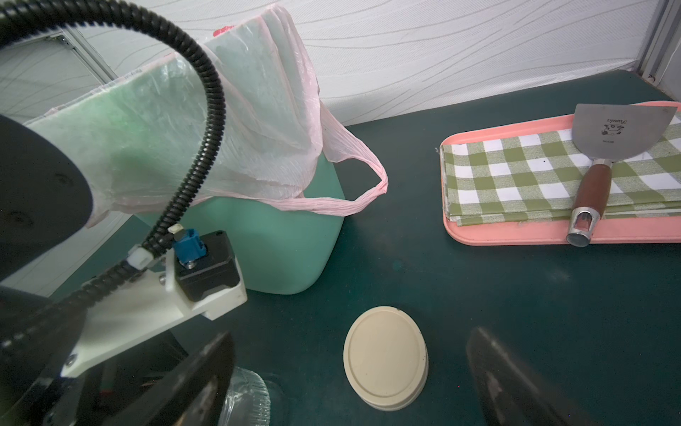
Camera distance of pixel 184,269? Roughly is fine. 6in
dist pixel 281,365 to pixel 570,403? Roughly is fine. 11in
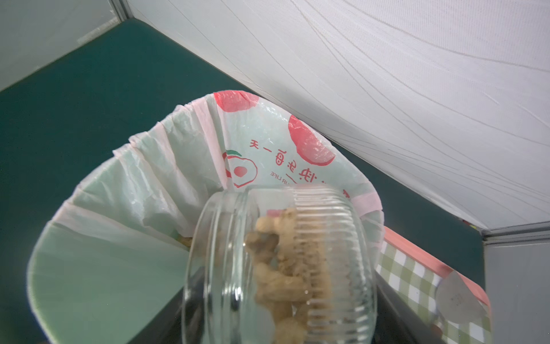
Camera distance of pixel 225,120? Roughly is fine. 8in
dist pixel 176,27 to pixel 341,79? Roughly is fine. 18in
